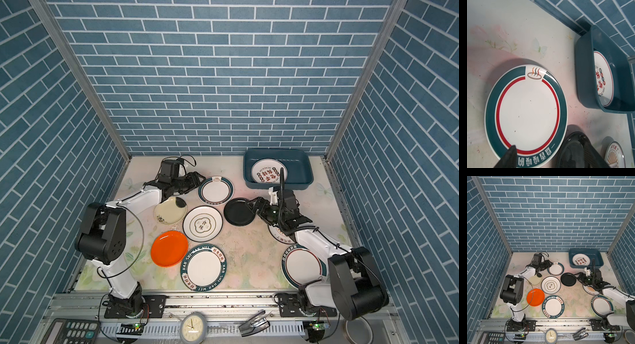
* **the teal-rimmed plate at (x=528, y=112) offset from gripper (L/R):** 43 mm to the left
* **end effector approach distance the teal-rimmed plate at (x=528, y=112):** 120 mm
